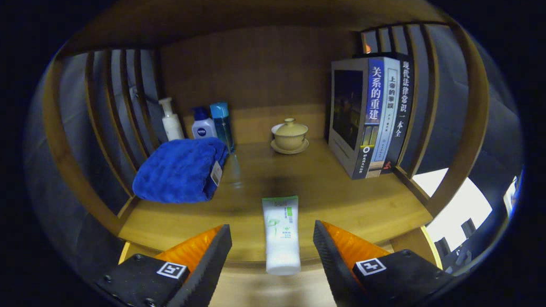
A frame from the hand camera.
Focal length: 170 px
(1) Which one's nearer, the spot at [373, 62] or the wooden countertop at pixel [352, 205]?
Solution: The spot at [373, 62]
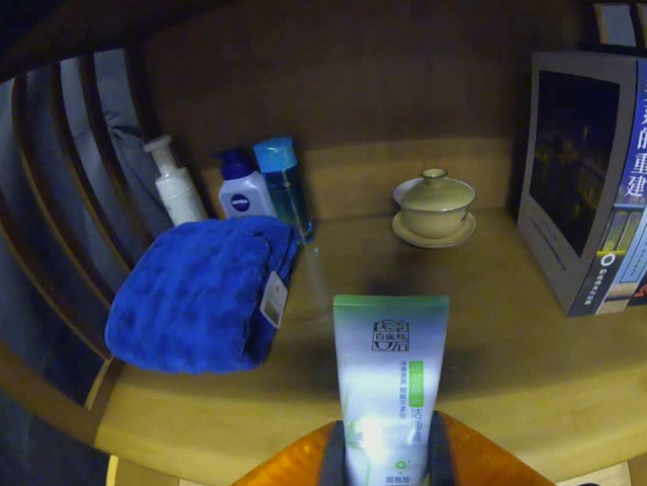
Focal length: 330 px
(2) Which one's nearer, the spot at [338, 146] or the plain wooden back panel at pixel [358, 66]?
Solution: The plain wooden back panel at pixel [358, 66]
